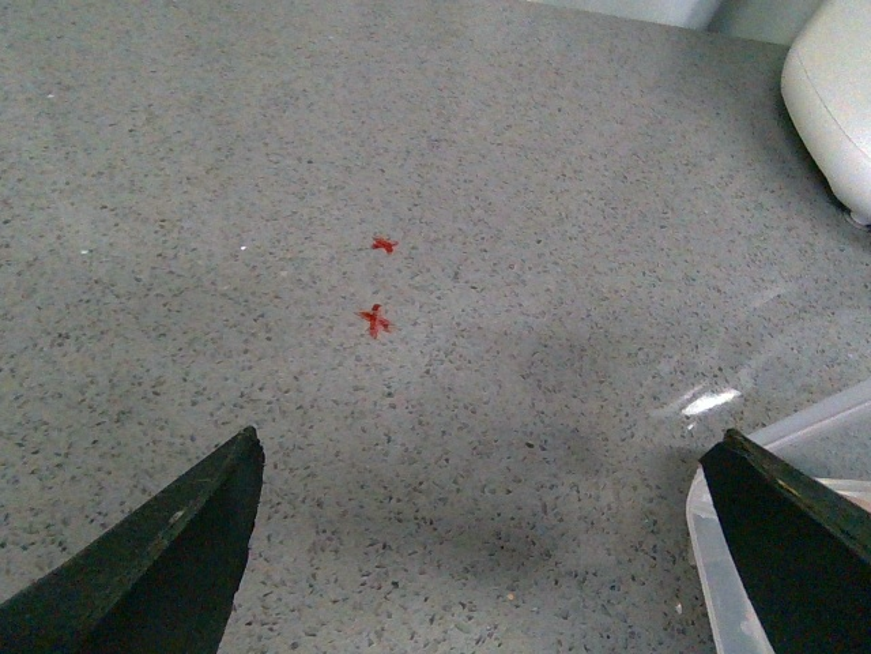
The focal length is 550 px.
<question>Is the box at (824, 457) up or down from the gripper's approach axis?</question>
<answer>down</answer>
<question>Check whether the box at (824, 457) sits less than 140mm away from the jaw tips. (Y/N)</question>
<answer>N</answer>
